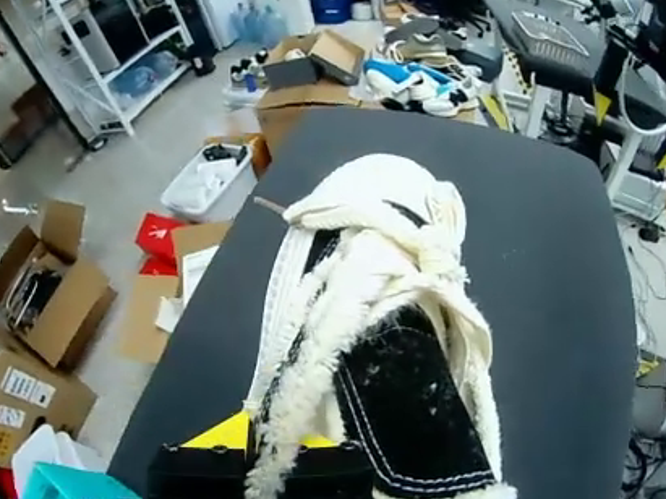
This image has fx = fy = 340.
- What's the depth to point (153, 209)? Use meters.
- I'd say 1.806 meters.
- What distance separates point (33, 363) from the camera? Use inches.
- The camera is 33.1 inches from point (33, 363).
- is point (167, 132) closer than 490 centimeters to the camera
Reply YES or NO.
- YES
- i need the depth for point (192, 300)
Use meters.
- Roughly 0.483 meters from the viewpoint.
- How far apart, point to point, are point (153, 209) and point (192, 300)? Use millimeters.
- ~1595 millimeters
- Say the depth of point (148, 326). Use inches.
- I'd say 35.2 inches.
